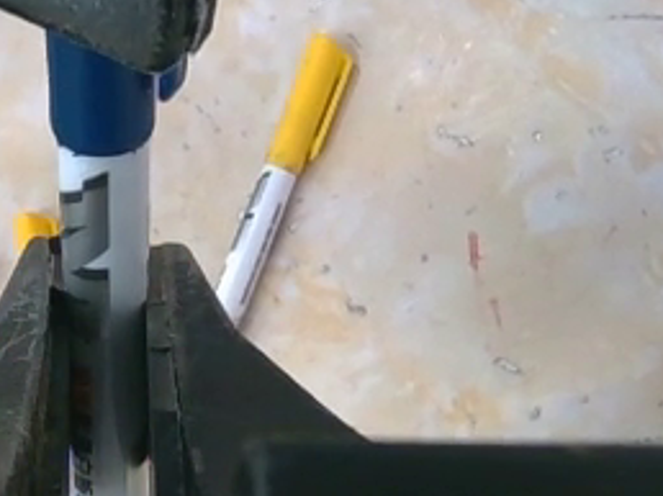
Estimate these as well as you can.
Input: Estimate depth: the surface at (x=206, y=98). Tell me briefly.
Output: The camera is separated from the surface at (x=206, y=98) by 321 mm.
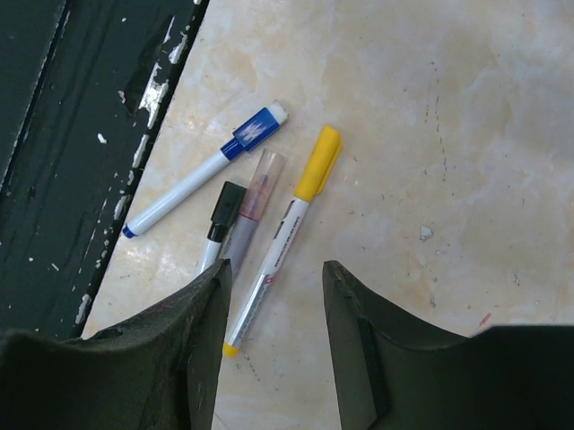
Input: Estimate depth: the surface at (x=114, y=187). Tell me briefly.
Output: The camera is separated from the surface at (x=114, y=187) by 196 mm.
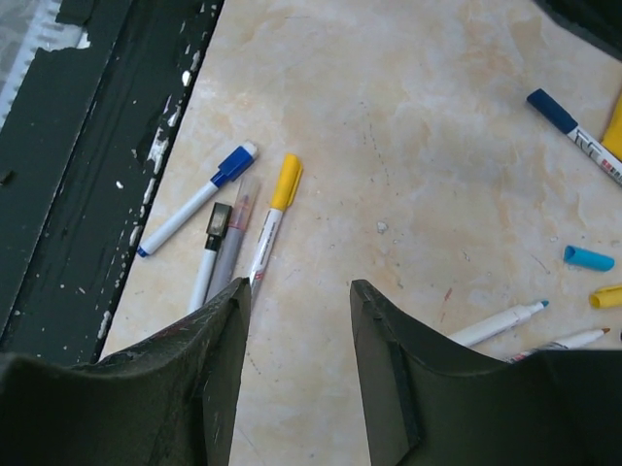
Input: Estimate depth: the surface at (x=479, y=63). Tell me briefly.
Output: The camera is separated from the surface at (x=479, y=63) by 301 mm.
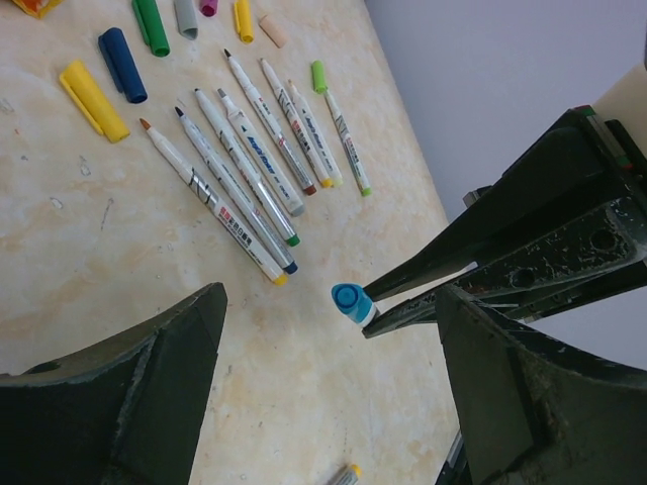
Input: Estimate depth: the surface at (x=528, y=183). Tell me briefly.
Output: The camera is separated from the surface at (x=528, y=183) by 158 mm.
